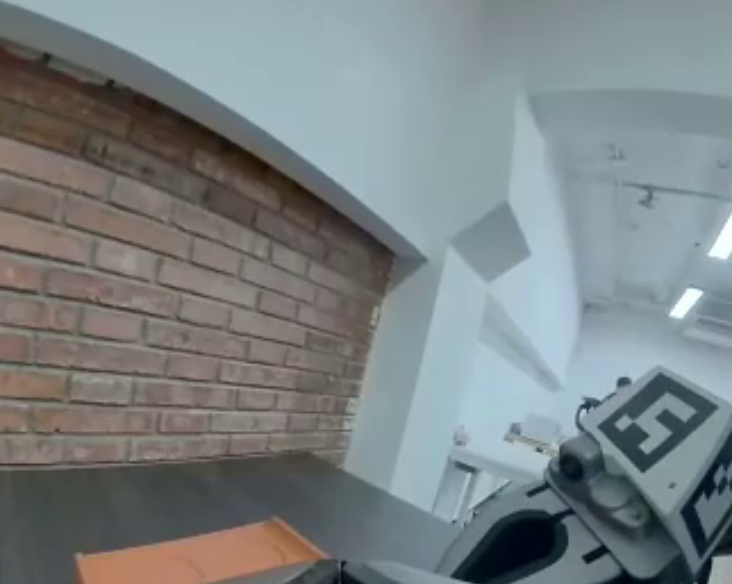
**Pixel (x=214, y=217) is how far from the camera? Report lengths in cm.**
About 70.6 cm from the camera.

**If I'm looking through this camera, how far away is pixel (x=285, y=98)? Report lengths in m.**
Close to 0.667 m.

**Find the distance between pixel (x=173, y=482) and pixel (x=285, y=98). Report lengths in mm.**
~775 mm

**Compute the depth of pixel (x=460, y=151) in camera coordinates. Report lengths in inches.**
Roughly 46.5 in from the viewpoint.

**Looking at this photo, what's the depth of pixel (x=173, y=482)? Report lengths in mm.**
Depth: 517 mm.

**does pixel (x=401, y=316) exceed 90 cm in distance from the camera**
Yes

